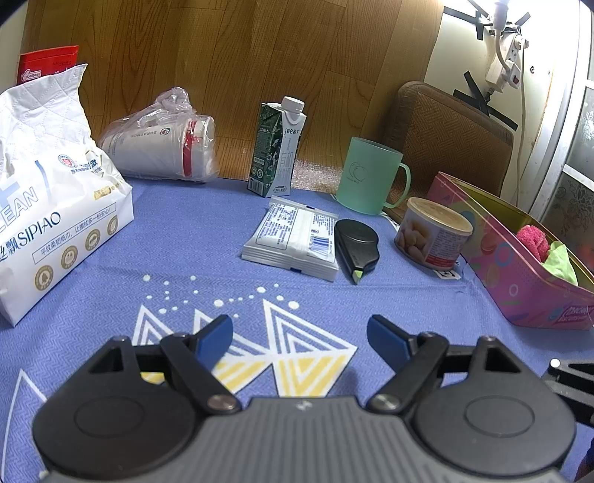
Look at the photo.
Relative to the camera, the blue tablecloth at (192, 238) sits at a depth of 9.0 in.
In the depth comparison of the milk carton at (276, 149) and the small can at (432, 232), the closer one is the small can.
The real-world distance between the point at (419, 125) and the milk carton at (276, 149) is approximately 10.6 in.
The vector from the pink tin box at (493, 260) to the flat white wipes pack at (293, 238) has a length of 9.4 in.
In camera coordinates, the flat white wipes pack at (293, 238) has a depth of 9.3 in.
